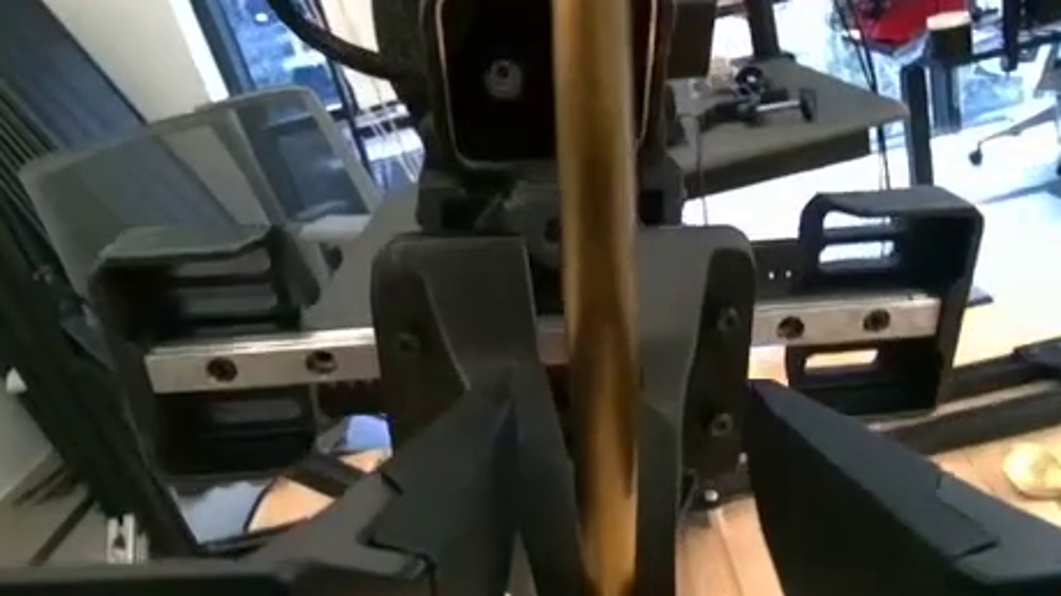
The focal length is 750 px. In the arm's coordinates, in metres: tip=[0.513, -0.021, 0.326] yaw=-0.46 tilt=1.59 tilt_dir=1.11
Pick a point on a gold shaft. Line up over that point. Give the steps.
Gold shaft: at (595, 209)
Where the gripper would land: (653, 404)
Error right in the image ≈ -0.001 m
Error up in the image ≈ -0.005 m (as if seen from straight overhead; perspective puts the point's pixel above the landing spot)
Image right, in the arm's axes = (cos(yaw), sin(yaw)) = (cos(-0.46), sin(-0.46)) = (0.896, -0.444)
Image up, in the arm's axes = (-sin(yaw), cos(yaw)) = (0.444, 0.896)
Move = error right × image right + error up × image up = -0.001 × (0.896, -0.444) + (-0.005) × (0.444, 0.896) = (-0.003, -0.004) m
New position = tip + move = (0.513, -0.021) + (-0.003, -0.004) = (0.510, -0.025) m
Distance to move = √((-0.003)² + (-0.004)²) = 0.005 m
Already lined up (within 0.02 m)? 0.005 < 0.02, so yes
